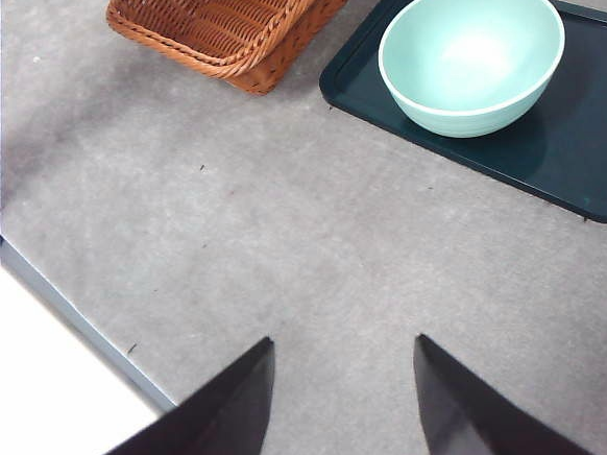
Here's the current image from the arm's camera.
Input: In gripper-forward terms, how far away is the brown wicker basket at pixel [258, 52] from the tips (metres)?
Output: around 0.284 metres
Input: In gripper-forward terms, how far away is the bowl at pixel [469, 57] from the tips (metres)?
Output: around 0.293 metres
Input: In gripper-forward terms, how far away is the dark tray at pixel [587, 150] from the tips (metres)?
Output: around 0.217 metres
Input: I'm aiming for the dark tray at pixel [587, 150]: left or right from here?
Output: right
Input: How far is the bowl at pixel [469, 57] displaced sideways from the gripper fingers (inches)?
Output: right 3.9 inches
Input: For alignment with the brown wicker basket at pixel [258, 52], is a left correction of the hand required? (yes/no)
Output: yes
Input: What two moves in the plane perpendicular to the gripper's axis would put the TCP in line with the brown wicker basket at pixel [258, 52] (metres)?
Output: left 0.064 metres; up 0.074 metres
